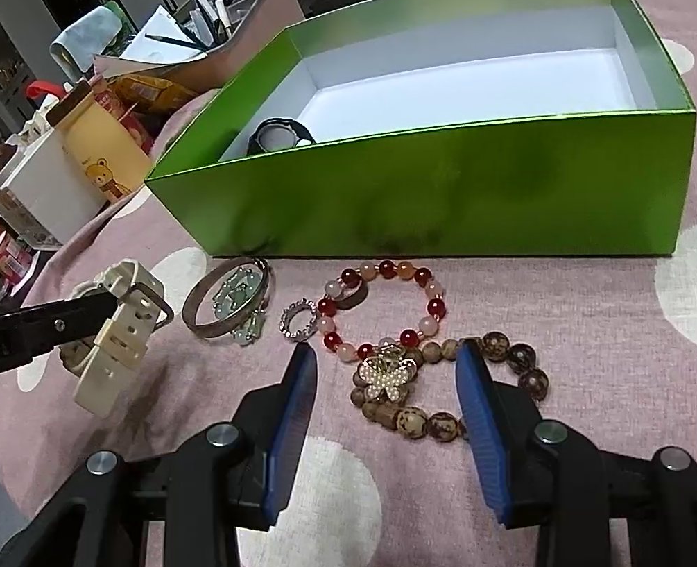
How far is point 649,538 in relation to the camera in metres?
0.054

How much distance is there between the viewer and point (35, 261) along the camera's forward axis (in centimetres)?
48.8

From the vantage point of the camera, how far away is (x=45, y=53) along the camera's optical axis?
2504 millimetres

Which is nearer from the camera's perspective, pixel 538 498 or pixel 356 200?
pixel 538 498

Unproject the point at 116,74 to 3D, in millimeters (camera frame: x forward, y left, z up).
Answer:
(434, 301, 251)

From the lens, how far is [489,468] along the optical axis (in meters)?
0.079

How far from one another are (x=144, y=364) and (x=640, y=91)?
0.335 m

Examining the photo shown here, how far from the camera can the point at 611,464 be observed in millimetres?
70

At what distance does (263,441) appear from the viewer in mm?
84

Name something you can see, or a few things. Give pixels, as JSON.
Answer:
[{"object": "wooden bracelet", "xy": [444, 384]}]

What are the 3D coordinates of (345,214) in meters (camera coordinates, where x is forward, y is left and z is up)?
(0.193, 0.001, 0.031)

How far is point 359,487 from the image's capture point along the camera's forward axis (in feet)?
0.495

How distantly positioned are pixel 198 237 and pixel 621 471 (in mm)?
257

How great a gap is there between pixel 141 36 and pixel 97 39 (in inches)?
4.32

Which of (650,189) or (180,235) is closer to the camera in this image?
(650,189)

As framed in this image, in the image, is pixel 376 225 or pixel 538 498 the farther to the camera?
pixel 376 225

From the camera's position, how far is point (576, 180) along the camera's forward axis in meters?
0.132

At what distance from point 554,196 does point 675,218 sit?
0.052 metres
